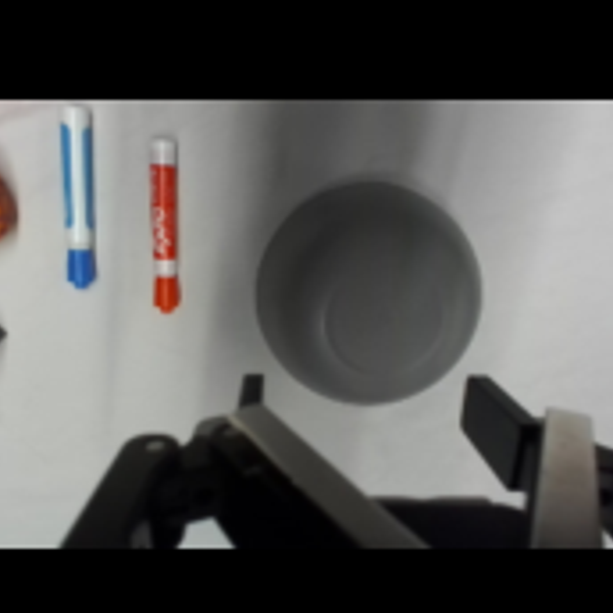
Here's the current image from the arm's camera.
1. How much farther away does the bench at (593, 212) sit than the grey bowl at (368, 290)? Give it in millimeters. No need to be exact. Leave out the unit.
70
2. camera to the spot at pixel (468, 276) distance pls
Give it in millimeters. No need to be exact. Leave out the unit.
311
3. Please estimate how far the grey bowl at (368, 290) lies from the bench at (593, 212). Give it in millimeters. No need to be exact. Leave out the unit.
207
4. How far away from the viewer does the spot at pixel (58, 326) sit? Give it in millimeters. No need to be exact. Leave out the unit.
328
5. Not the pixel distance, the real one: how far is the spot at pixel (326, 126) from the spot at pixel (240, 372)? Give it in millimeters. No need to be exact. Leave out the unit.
200
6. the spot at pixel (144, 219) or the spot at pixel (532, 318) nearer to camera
spot at pixel (144, 219)
